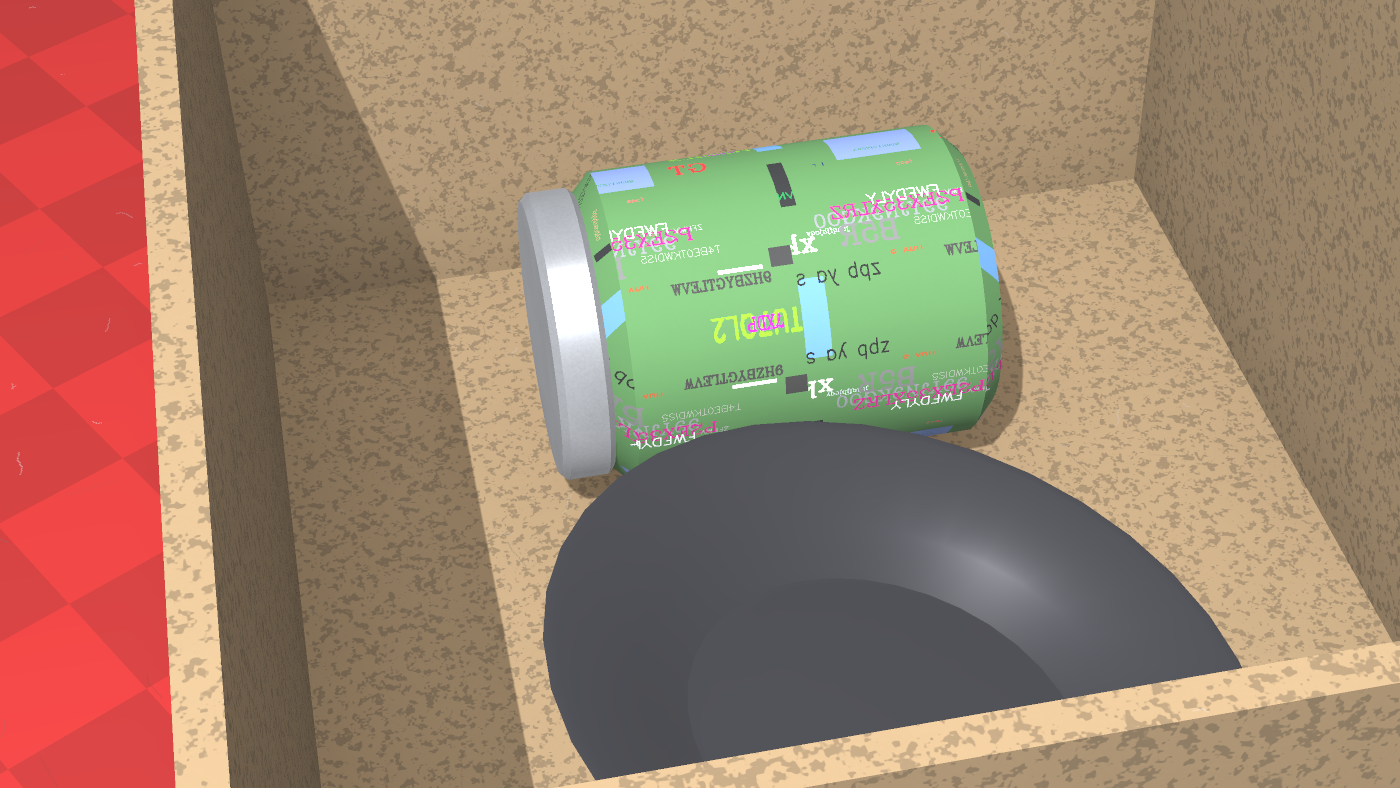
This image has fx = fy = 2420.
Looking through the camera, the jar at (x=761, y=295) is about 644 millimetres away.
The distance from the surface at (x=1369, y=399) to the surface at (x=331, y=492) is 290 millimetres.
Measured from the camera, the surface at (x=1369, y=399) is 638 millimetres away.
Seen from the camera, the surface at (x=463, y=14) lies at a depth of 707 millimetres.
